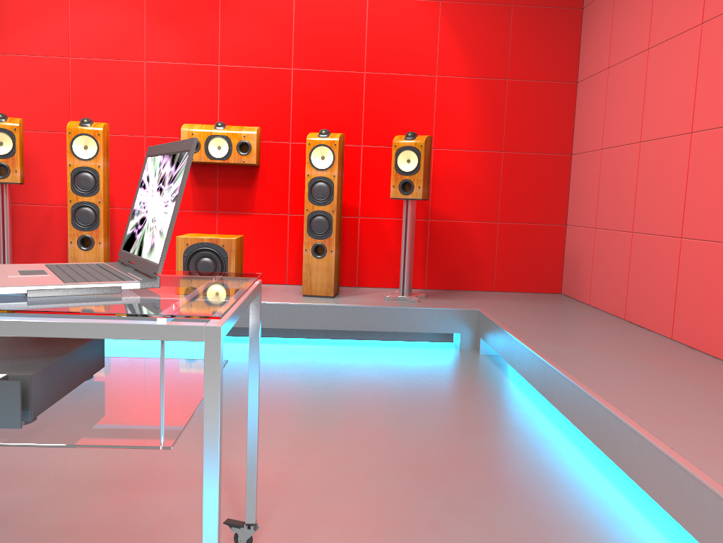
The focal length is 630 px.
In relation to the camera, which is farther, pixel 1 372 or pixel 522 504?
pixel 522 504

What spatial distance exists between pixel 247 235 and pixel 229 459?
2528 millimetres

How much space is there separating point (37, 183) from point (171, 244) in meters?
0.99

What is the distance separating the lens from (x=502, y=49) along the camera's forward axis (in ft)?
14.3

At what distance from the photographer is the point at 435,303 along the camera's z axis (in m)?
3.91

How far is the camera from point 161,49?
14.0 ft

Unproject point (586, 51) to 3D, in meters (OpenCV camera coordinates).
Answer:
(1.53, -1.49, 4.27)

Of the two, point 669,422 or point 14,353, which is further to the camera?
point 669,422

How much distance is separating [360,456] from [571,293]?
2723 mm

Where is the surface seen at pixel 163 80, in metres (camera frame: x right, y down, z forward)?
(-1.35, -1.30, 4.27)

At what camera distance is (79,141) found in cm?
377

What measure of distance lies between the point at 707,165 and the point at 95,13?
383 centimetres

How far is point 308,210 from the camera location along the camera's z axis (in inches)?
154

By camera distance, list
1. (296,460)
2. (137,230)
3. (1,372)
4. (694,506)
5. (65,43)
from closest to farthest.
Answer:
(1,372), (137,230), (694,506), (296,460), (65,43)

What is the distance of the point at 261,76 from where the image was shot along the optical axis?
4.30 m

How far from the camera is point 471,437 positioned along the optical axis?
2.37 m

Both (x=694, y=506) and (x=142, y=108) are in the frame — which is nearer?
(x=694, y=506)

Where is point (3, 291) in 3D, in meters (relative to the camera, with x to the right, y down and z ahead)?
(-0.58, 0.03, 1.02)

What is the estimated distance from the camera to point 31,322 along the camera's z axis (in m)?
0.93

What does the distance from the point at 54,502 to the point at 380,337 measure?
2.42 meters

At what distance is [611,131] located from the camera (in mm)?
3844

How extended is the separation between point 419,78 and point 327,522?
337 centimetres

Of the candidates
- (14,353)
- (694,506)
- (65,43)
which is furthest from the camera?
(65,43)
